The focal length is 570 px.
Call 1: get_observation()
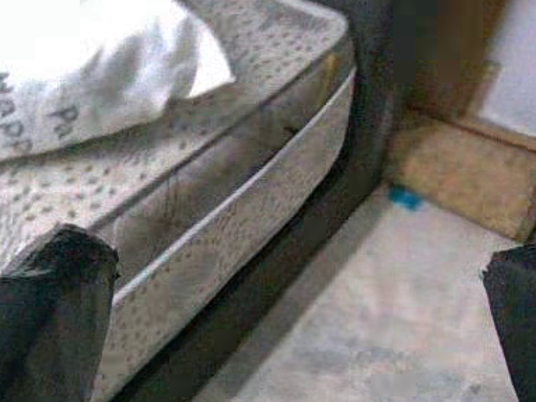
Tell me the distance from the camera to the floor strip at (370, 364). 846 mm
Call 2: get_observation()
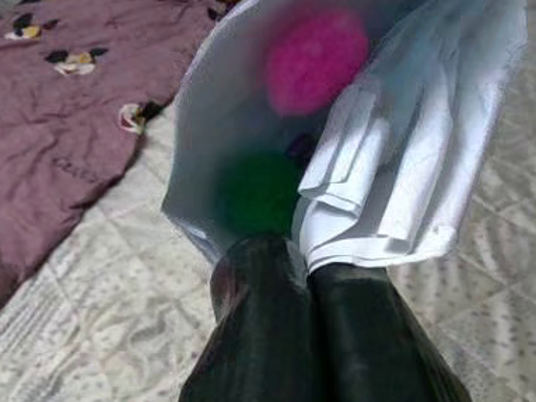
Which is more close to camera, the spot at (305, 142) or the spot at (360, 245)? the spot at (360, 245)
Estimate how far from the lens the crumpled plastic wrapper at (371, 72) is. 101 mm
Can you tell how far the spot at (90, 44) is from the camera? 1235 mm
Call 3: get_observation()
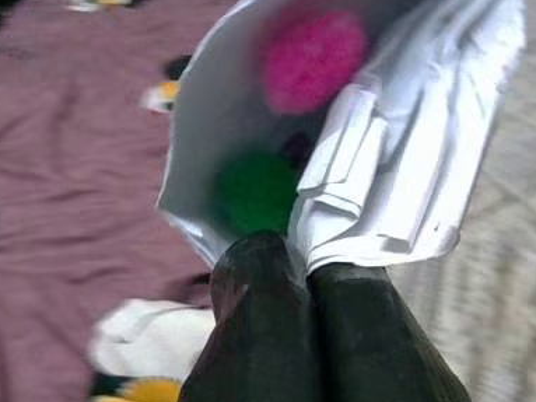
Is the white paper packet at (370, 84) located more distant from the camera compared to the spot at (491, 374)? no
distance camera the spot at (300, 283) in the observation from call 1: 937 mm
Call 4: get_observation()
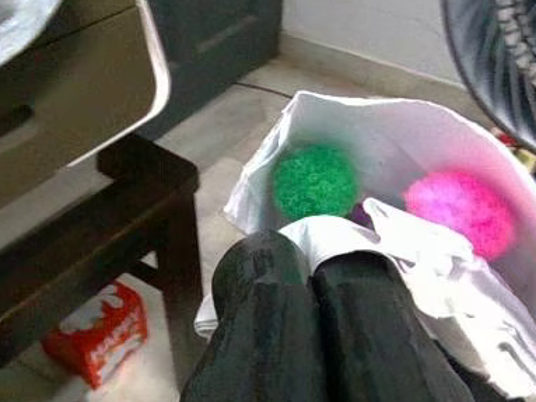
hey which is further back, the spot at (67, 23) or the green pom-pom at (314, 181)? the spot at (67, 23)
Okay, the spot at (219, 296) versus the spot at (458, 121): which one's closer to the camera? the spot at (219, 296)
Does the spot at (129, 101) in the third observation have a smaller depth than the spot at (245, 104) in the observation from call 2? no
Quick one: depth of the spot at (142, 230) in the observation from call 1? 506 mm
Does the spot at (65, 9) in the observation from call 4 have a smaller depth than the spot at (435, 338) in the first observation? yes
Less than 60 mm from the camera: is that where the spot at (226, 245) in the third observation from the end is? no
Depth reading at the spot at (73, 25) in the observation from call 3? 840 mm
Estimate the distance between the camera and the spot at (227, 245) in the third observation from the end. 111 mm
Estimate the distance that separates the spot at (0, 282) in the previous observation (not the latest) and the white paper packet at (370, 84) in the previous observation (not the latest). 408 mm
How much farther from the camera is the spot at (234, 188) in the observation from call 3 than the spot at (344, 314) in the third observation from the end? 38 mm
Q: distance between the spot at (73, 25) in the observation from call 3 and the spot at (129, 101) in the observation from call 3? 246 mm
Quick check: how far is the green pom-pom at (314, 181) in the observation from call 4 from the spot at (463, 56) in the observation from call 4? 317 mm
